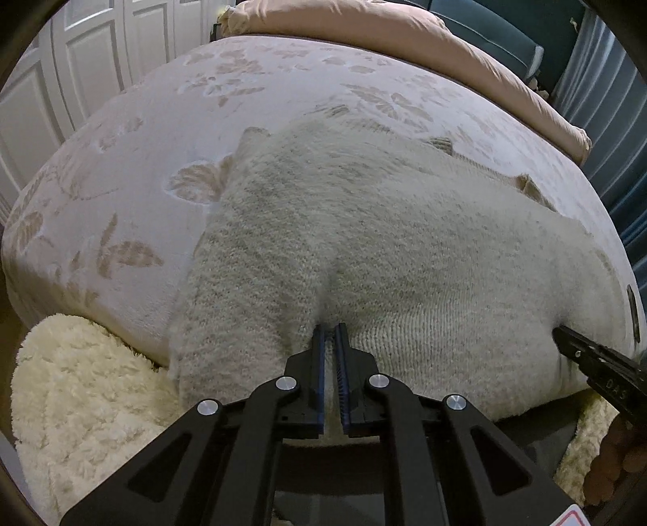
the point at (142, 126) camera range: 187 mm.
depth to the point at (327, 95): 272 mm.
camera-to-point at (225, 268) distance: 108 mm.
